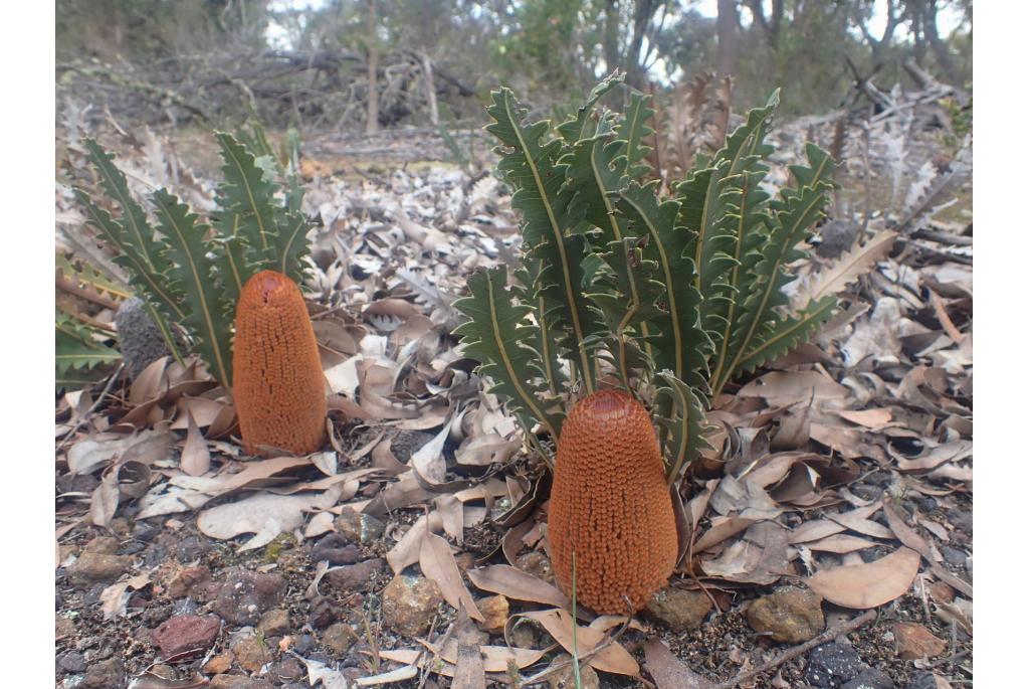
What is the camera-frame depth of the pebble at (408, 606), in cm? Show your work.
Opposite edges: (412, 574), (412, 637)
Real size across the line of sight ~ 3.2 cm
Apparent size = 637 - 574 = 63 px
Focal length ~ 760 px
Distance = focal length * real size / apparent size = 760 * 3.2 / 63 = 38.6 cm
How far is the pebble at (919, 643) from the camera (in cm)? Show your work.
Opposite edges: (894, 642), (945, 642)
Real size across the line of sight ~ 2.4 cm
Apparent size = 945 - 894 = 51 px
Distance = focal length * real size / apparent size = 760 * 2.4 / 51 = 35.8 cm
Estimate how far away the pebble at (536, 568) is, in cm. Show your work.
Opposite edges: (515, 560), (553, 578)
Real size across the line of sight ~ 2.3 cm
Apparent size = sqrt((553 - 515)**2 + (578 - 560)**2) = 42 px
Distance = focal length * real size / apparent size = 760 * 2.3 / 42 = 41.6 cm
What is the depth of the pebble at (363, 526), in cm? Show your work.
Opposite edges: (336, 518), (381, 535)
Real size across the line of sight ~ 2.9 cm
Apparent size = sqrt((381 - 336)**2 + (535 - 518)**2) = 48 px
Distance = focal length * real size / apparent size = 760 * 2.9 / 48 = 45.9 cm
